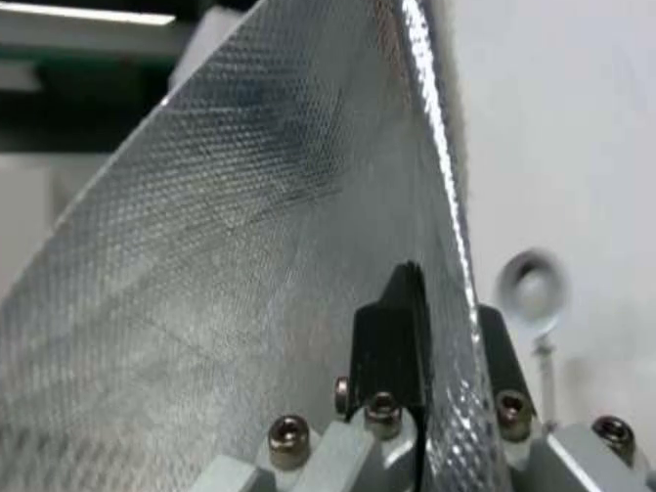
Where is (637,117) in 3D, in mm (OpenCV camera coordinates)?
(603, -188, 864)

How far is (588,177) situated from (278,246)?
99.0cm

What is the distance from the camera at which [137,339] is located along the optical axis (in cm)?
17.8

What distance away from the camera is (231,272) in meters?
0.184

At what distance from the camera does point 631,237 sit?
2.889ft

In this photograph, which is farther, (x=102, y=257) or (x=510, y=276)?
(x=510, y=276)

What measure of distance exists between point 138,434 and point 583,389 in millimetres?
1073

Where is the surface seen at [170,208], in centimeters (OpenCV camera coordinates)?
(-5.5, -0.9, 17.5)

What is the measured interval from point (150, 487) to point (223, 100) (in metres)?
0.107

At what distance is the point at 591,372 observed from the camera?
984 millimetres

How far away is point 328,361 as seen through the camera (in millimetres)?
182

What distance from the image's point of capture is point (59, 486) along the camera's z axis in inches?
6.68

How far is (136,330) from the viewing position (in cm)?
17.7

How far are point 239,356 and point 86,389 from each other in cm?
5.2

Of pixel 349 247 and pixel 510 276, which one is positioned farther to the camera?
pixel 510 276

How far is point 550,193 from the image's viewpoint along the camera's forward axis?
1.080 meters

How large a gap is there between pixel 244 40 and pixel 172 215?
0.053m

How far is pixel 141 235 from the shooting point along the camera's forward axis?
0.174m

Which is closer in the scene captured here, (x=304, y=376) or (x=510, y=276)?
(x=304, y=376)

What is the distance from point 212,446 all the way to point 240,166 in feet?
0.263

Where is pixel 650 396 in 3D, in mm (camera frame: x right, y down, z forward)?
(597, 209, 802)
